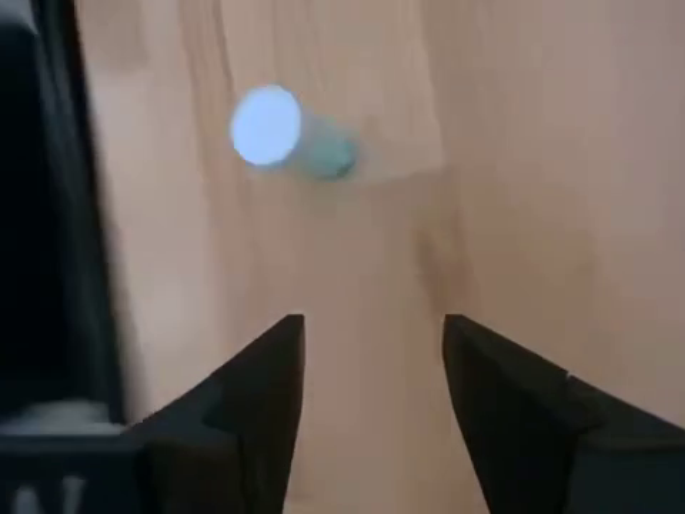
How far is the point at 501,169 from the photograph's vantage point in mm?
182

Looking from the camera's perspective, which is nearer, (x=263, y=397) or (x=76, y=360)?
(x=263, y=397)

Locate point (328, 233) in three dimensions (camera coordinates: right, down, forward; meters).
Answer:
(-0.006, -0.011, 0.210)

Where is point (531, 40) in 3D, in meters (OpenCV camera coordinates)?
(0.072, -0.082, 0.175)

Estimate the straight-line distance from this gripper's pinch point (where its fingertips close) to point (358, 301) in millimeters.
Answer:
98

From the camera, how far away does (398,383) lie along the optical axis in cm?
20.3

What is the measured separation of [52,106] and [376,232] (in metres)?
0.202

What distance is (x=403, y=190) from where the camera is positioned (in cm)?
19.7

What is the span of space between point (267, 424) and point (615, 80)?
0.171 m

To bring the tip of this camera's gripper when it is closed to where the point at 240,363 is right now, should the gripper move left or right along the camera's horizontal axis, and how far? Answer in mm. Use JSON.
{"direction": "left", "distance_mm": 26}

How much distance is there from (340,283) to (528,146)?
0.096m

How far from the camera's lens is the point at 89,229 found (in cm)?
25.6

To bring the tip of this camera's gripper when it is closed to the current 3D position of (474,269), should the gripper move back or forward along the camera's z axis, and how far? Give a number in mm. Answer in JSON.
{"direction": "forward", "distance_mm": 79}

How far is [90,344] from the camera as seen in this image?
0.262 meters

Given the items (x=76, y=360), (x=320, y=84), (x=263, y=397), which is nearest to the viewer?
(x=263, y=397)

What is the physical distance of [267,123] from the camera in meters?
0.148

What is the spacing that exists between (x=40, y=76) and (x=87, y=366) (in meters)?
0.168

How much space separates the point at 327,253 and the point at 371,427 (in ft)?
0.267

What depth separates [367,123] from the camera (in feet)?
0.657

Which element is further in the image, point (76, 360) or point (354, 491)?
point (76, 360)

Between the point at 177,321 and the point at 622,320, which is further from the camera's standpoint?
the point at 177,321

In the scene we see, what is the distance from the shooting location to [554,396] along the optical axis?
0.222 feet

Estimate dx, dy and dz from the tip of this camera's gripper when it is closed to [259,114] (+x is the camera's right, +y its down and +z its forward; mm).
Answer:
(-36, -64, 40)

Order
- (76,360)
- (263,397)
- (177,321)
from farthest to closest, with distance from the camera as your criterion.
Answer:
(76,360)
(177,321)
(263,397)

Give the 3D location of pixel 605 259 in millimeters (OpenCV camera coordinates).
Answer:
(97, 1, 172)

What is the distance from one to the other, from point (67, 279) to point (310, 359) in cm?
15.3

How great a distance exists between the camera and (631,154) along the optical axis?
0.166 metres
